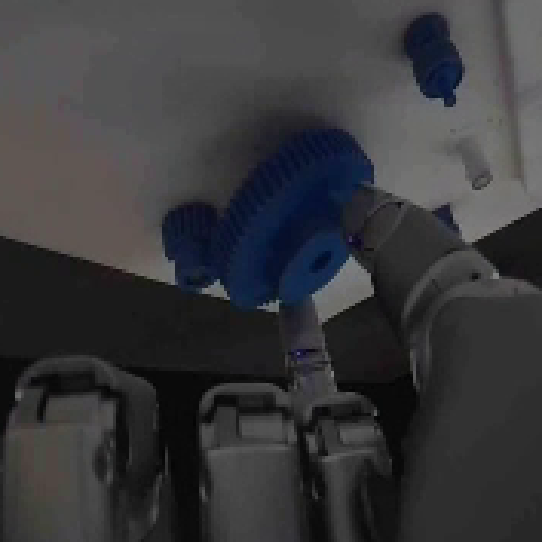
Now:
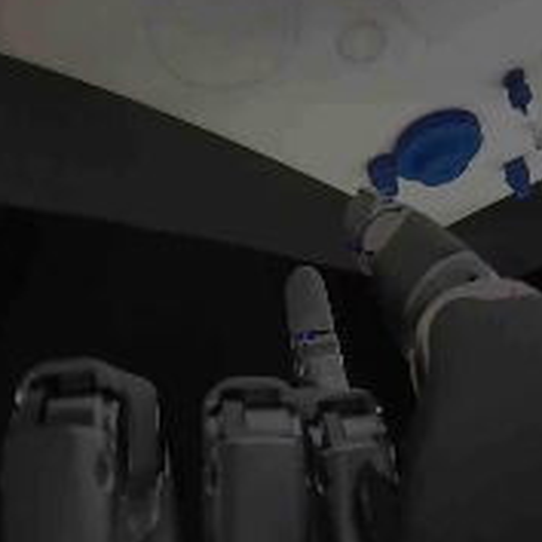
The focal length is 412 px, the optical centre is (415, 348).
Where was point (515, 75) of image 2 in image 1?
[431, 27]
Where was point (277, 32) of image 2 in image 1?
out of view
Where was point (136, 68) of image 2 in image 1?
out of view
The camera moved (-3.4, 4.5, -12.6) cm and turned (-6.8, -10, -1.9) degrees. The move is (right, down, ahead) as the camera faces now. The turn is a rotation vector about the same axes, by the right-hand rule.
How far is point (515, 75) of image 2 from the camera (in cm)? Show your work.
In image 1: (431, 27)
Lens distortion: too large to triangulate
Estimated depth ≈ 21.6 cm
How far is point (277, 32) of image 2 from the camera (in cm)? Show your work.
In image 1: out of view, so can't triangulate
Estimated depth ≈ 14.8 cm
